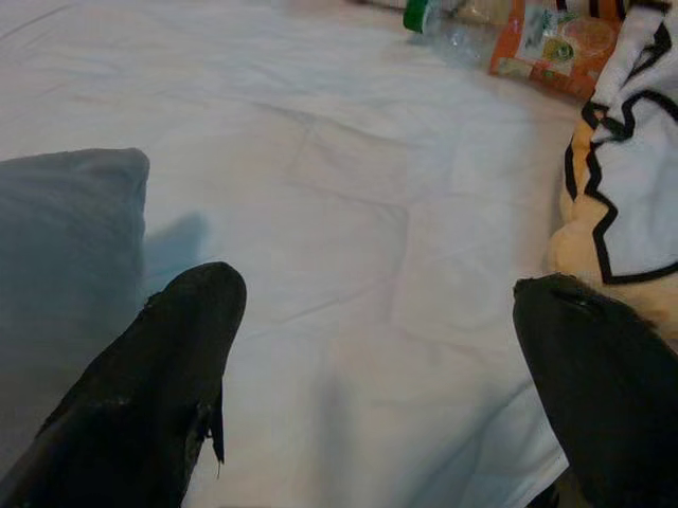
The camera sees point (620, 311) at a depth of 7.5 cm.
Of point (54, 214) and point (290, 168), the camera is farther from point (290, 168).
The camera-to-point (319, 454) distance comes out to 22.9 cm.
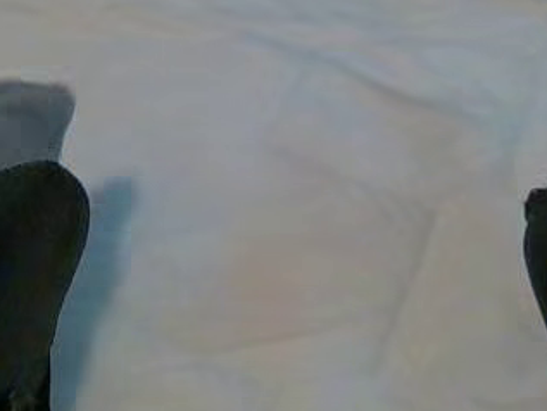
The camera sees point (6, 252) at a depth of 7.5 cm.
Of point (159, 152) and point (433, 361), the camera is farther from point (159, 152).
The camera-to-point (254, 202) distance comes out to 34.1 cm.
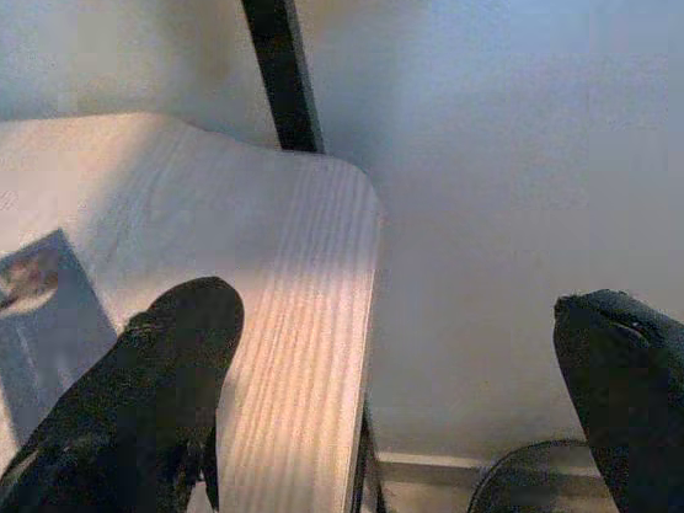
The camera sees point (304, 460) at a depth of 14.7 cm.
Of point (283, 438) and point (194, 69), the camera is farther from point (194, 69).
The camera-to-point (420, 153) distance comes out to 33.2 cm.
